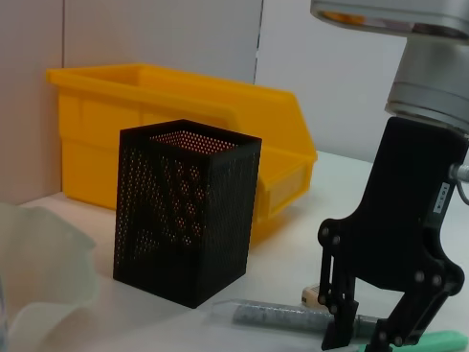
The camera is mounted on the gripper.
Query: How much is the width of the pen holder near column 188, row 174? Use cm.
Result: 9.6
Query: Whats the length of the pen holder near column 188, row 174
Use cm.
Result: 13.6
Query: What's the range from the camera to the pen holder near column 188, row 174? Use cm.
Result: 37.3
